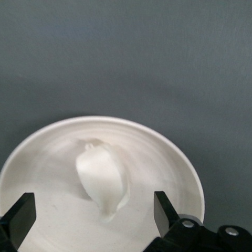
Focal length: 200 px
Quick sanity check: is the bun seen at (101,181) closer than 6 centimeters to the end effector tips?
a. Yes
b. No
a.
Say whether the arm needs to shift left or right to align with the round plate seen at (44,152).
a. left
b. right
a.
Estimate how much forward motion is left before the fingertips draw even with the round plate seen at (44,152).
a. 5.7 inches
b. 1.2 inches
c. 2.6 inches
b.
